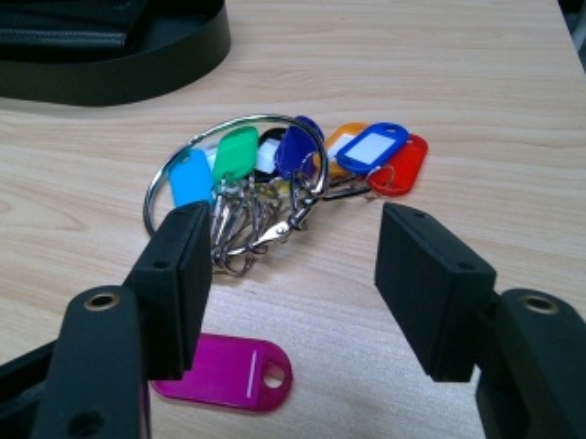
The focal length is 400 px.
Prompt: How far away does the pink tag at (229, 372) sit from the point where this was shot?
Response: The pink tag at (229, 372) lies at roughly 12.5 cm from the camera.

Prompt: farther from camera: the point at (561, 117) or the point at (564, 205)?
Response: In terms of distance to the camera, between the point at (561, 117) and the point at (564, 205) the larger belongs to the point at (561, 117).

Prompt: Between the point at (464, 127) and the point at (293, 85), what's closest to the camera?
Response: The nearer to the camera, of the point at (464, 127) and the point at (293, 85), is the point at (464, 127).

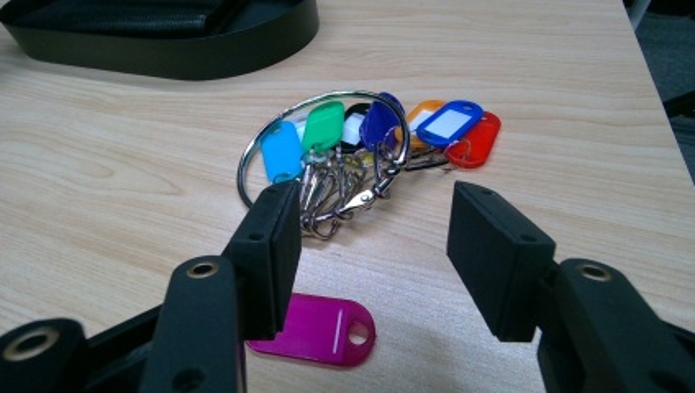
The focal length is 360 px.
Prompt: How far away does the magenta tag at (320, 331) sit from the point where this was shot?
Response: The magenta tag at (320, 331) lies at roughly 12.1 cm from the camera.

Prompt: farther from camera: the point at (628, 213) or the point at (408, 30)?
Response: In terms of distance to the camera, between the point at (628, 213) and the point at (408, 30) the larger belongs to the point at (408, 30).

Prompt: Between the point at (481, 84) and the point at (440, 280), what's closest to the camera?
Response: The nearer to the camera, of the point at (481, 84) and the point at (440, 280), is the point at (440, 280).

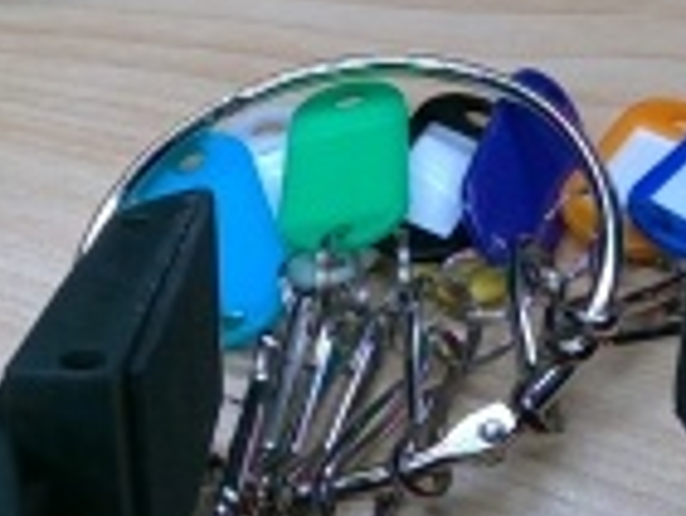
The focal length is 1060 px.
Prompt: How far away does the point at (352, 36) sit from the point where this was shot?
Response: The point at (352, 36) lies at roughly 22.4 cm from the camera.

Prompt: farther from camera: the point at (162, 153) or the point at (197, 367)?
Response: In terms of distance to the camera, between the point at (162, 153) and the point at (197, 367) the larger belongs to the point at (162, 153).

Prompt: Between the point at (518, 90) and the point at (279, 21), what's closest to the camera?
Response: The nearer to the camera, of the point at (518, 90) and the point at (279, 21), is the point at (518, 90).

